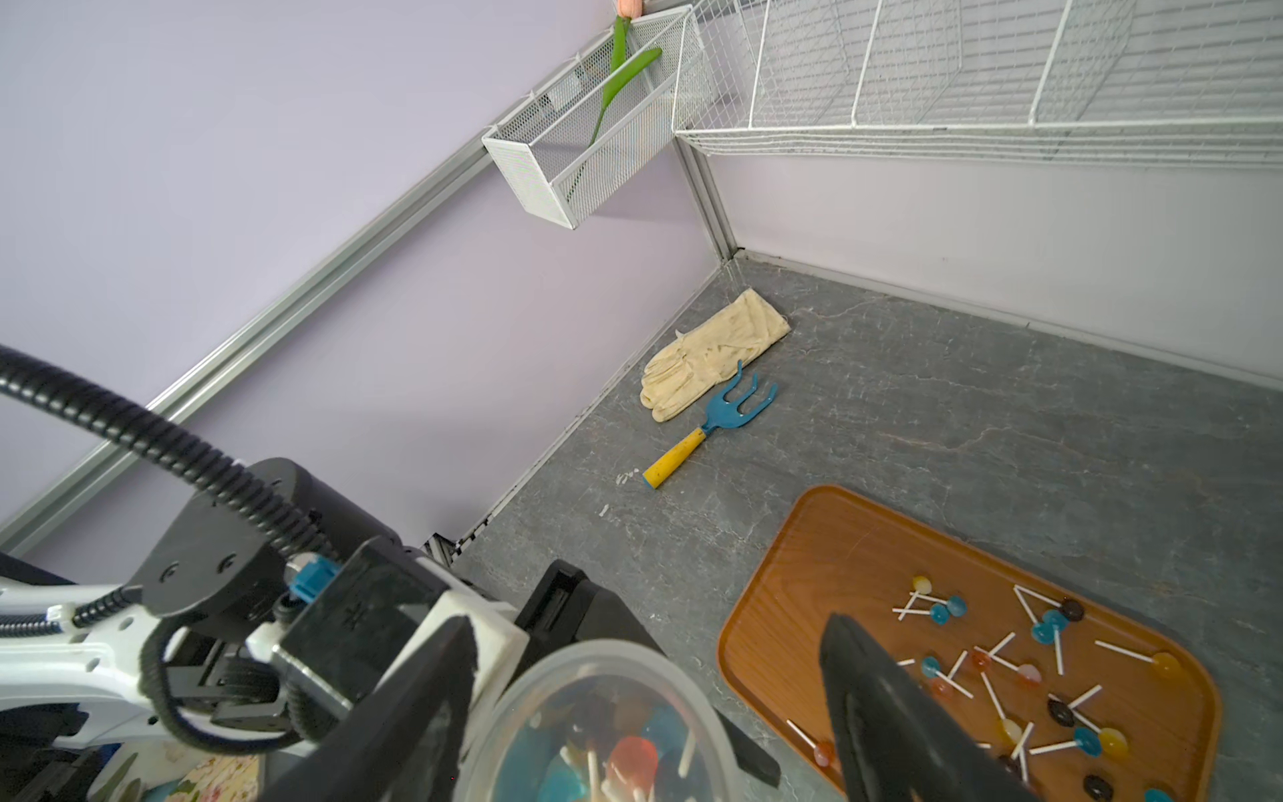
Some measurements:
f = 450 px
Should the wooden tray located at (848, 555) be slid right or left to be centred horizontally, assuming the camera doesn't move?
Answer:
left
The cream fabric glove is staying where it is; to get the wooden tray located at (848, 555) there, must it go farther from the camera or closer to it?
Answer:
farther
